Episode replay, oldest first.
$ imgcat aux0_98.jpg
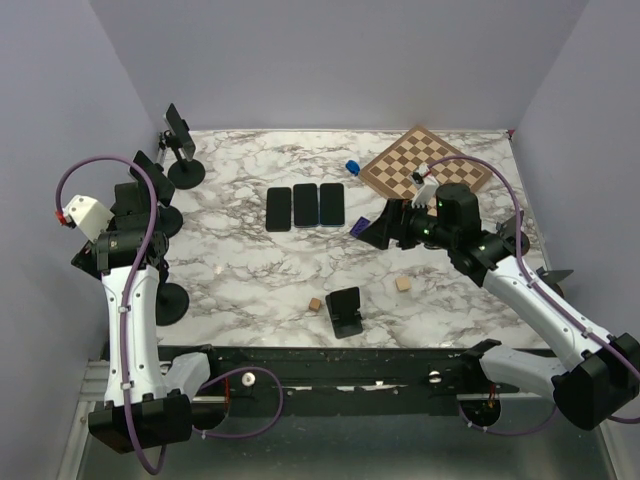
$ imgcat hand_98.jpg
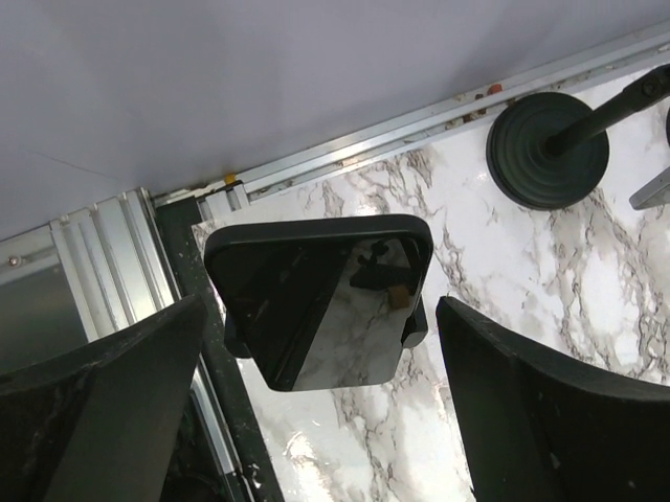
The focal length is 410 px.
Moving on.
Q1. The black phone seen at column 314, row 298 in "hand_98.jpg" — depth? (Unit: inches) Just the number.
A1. 5.6

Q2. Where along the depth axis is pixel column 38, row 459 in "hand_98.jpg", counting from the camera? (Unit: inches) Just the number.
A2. 2.6

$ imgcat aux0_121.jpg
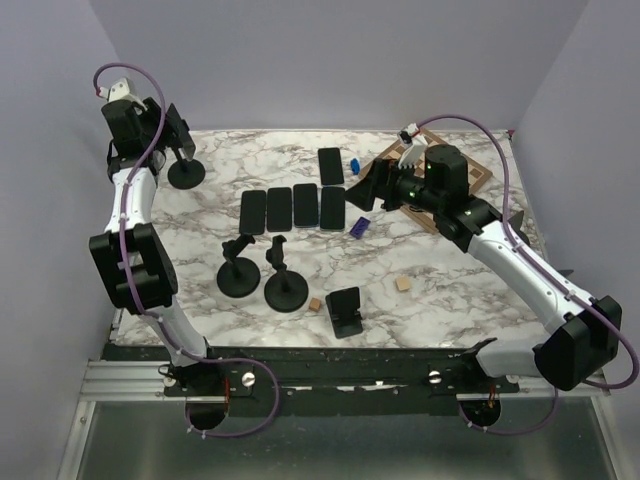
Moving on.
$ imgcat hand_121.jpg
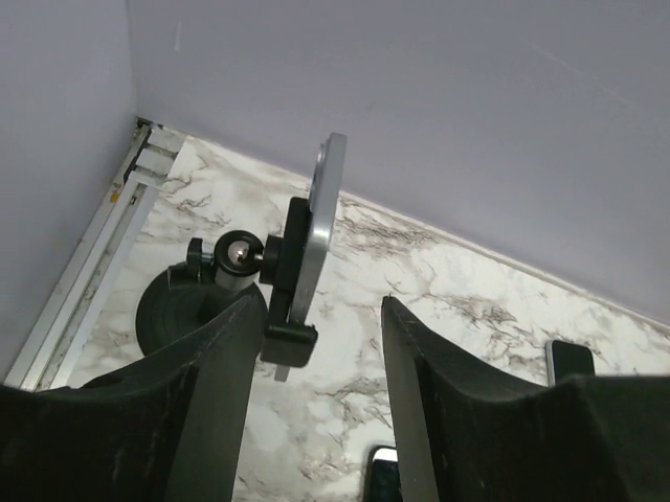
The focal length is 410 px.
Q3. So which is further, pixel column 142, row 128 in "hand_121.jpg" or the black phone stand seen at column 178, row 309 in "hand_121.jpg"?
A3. pixel column 142, row 128 in "hand_121.jpg"

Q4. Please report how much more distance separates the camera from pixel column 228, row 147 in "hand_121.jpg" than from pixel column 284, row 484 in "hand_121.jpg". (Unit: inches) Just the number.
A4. 4.1

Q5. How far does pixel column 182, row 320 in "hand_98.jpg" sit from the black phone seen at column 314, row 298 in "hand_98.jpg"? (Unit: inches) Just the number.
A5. 1.7

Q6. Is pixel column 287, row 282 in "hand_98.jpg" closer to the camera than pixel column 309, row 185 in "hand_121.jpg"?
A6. yep

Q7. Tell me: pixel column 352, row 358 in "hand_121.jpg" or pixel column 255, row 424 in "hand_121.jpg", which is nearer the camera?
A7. pixel column 255, row 424 in "hand_121.jpg"

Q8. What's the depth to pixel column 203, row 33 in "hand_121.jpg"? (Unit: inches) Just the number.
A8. 13.2

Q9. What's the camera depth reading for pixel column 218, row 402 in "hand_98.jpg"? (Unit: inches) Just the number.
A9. 15.4

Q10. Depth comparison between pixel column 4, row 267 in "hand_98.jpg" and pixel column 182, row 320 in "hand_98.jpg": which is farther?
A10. pixel column 4, row 267 in "hand_98.jpg"

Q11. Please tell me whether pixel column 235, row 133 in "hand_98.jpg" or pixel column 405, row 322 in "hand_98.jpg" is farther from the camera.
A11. pixel column 235, row 133 in "hand_98.jpg"

